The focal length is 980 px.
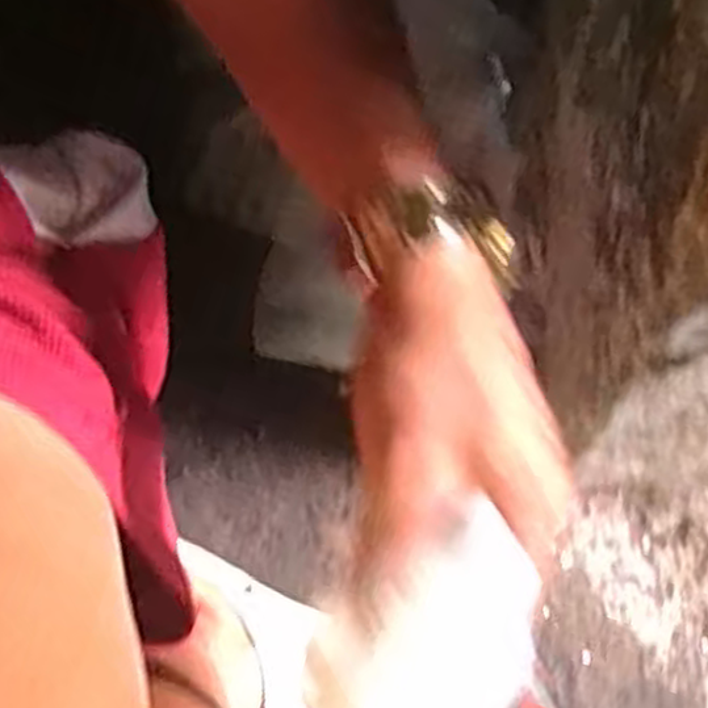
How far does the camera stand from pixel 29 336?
361mm

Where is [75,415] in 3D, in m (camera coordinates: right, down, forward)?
(-0.097, 0.023, 0.348)

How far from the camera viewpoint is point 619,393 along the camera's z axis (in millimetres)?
483

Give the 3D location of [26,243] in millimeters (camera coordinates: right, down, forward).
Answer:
(-127, -41, 397)

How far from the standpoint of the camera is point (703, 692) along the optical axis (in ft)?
2.049

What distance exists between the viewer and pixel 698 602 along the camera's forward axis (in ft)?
2.100

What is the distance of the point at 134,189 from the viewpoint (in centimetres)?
44.2

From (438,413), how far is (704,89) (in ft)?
0.510

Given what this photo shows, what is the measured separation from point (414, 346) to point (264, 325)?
1.394 ft

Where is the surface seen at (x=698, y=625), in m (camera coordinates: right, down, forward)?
(0.232, 0.183, 0.636)

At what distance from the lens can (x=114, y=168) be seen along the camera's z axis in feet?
1.439

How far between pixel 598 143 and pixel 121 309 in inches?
10.51

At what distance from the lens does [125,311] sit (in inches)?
17.22

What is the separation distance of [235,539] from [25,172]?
13.42 inches

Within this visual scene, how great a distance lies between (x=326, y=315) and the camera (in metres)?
0.710

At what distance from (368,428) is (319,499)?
0.390m

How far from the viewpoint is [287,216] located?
2.367 feet

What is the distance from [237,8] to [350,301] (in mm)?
368
